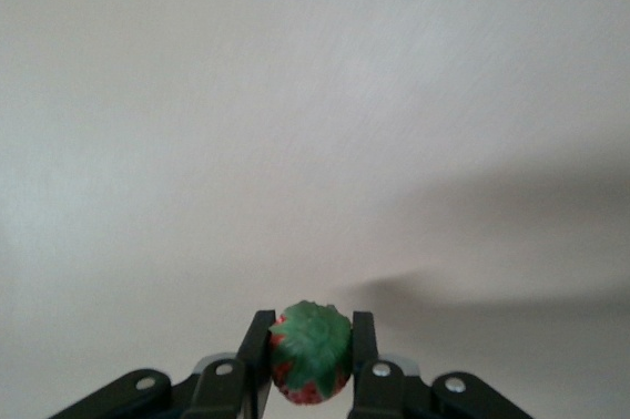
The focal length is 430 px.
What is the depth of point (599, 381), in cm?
17.5
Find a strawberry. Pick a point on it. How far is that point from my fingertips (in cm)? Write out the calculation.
Where the fingertips would meet: at (316, 337), depth ≈ 16.4 cm
Strawberry: at (310, 353), depth ≈ 13.0 cm
Forward = object depth - fingertip depth = 13.0 - 16.4 = -3.4 cm
Right of the fingertips ≈ 0.0 cm
Down from the fingertips ≈ -0.7 cm
Straight-line distance = sqrt(forward^2 + right^2 + down^2) = sqrt((-3.4)^2 + 0.0^2 + (-0.7)^2) = 3.5 cm
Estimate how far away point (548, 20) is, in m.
0.165
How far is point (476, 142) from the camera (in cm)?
18.0
